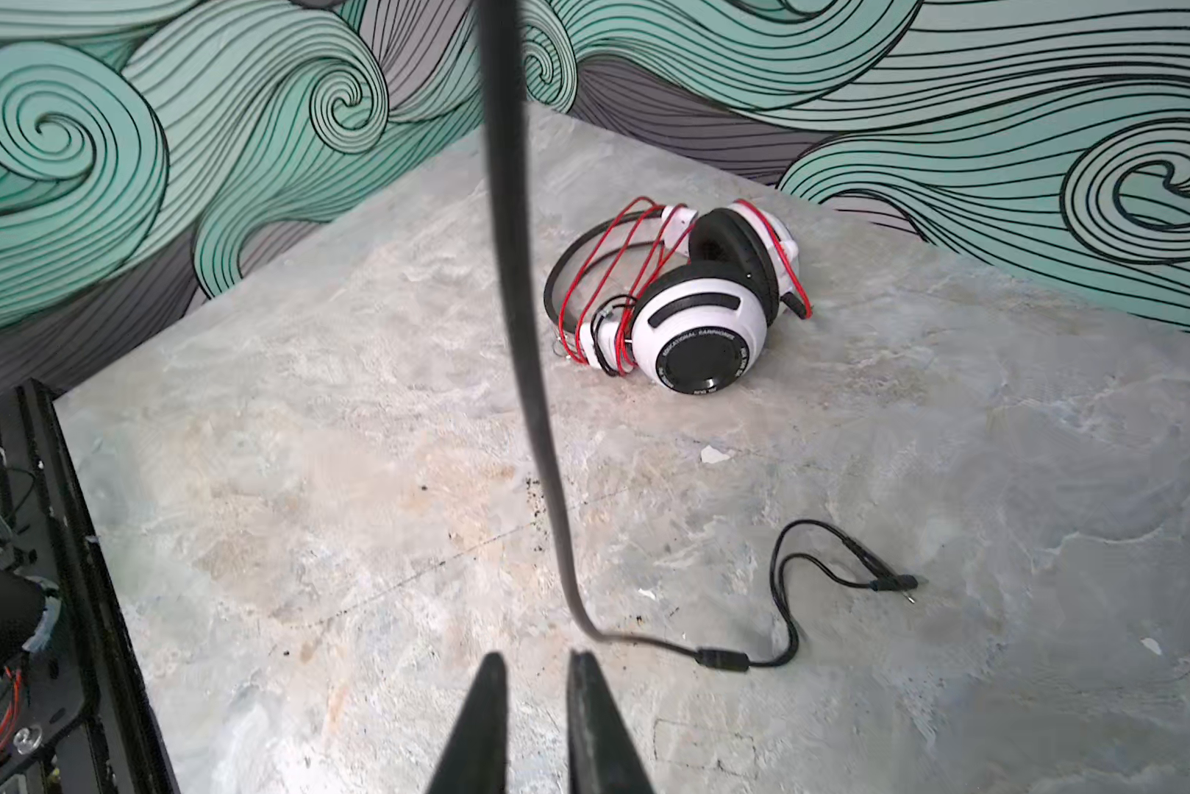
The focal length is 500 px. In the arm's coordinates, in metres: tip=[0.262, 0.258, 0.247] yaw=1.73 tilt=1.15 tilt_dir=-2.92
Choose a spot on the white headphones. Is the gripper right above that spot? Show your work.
White headphones: at (688, 322)
Spot straight below the gripper: (591, 771)
Offset right in the picture ≈ 0.091 m
Offset up in the picture ≈ 0.235 m
Picture right, in the arm's axes = (cos(yaw), sin(yaw)) = (cos(1.73), sin(1.73)) = (-0.159, 0.987)
Picture up, in the arm's axes = (-sin(yaw), cos(yaw)) = (-0.987, -0.159)
Move = offset right × picture right + offset up × picture up = 0.091 × (-0.159, 0.987) + 0.235 × (-0.987, -0.159) = (-0.246, 0.052) m
Goal = tip + move = (0.262, 0.258) + (-0.246, 0.052) = (0.016, 0.310) m
Distance to move = √((-0.246)² + 0.052²) = 0.251 m
Lined up (within 0.02 m)? 0.251 ≥ 0.02, so no
